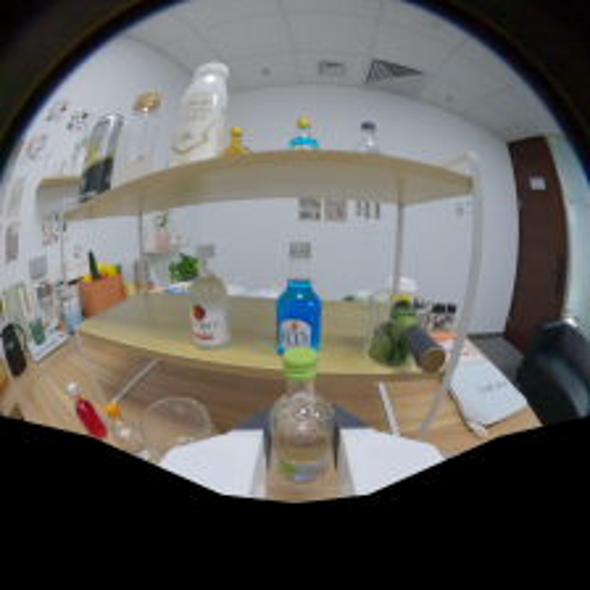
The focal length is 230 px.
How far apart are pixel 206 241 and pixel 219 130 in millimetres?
2029

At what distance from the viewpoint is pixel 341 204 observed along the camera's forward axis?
1.815m

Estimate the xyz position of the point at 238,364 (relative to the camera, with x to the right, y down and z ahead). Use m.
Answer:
(-0.049, 0.059, 0.189)

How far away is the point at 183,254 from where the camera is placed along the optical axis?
4.525 feet

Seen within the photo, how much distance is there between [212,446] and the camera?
0.259ft

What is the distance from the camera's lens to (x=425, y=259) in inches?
73.23

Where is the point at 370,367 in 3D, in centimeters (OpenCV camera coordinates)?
(6.5, 6.1, 18.6)

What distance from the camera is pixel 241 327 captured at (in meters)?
0.263

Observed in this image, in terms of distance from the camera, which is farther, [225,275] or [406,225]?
[225,275]

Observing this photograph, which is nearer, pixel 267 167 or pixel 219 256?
pixel 267 167

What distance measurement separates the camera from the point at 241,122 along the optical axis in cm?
166.1

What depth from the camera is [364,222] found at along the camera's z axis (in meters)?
1.836

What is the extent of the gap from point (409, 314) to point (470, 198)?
7.929 ft

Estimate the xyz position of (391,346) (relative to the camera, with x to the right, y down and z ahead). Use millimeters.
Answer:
(80, 41, 177)

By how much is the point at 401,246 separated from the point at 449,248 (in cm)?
200.1

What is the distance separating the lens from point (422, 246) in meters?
1.832

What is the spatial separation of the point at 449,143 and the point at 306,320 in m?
2.541

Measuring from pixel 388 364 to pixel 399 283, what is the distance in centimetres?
19.8

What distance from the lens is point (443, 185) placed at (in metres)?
0.140

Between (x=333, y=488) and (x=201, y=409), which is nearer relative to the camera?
(x=201, y=409)

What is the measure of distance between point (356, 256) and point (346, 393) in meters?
1.695

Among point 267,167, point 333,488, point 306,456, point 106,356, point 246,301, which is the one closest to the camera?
point 306,456

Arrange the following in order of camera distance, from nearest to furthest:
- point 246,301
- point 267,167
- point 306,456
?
1. point 306,456
2. point 267,167
3. point 246,301
